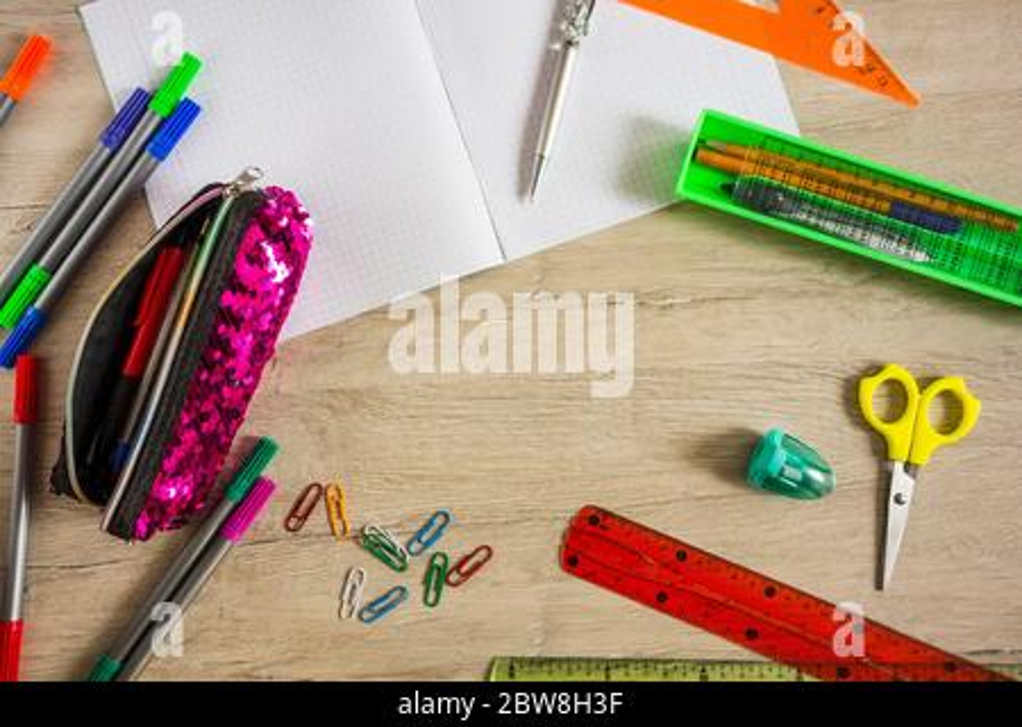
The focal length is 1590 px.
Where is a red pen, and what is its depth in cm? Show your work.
Position in the image: (137, 357)
Opposite edges: (96, 475), (176, 248)
Span in the image = √((176 − 96)² + (475 − 248)²) = 241 px
Actual span ≈ 13.1 cm
Distance from the camera = focal length × actual span / span in the image = 1590 × 13.1 / 241 = 86.4 cm
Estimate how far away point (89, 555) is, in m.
0.920
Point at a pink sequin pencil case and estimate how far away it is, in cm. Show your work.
Position in the image: (187, 357)
Opposite edges: (105, 530), (260, 176)
Span in the image = √((260 − 105)² + (530 − 176)²) = 386 px
Actual span ≈ 20.9 cm
Distance from the camera = focal length × actual span / span in the image = 1590 × 20.9 / 386 = 86.1 cm
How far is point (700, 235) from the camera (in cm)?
92.4
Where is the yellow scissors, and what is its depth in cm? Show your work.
Position in the image: (911, 441)
Opposite edges: (882, 589), (930, 385)
Span in the image = √((930 − 882)² + (589 − 385)²) = 210 px
Actual span ≈ 11.9 cm
Distance from the camera = focal length × actual span / span in the image = 1590 × 11.9 / 210 = 90.1 cm
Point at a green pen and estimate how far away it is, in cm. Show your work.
Position in the image: (185, 560)
Opposite edges: (96, 680), (273, 441)
Span in the image = √((273 − 96)² + (680 − 441)²) = 297 px
Actual span ≈ 16.9 cm
Distance from the camera = focal length × actual span / span in the image = 1590 × 16.9 / 297 = 90.5 cm
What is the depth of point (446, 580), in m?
0.915
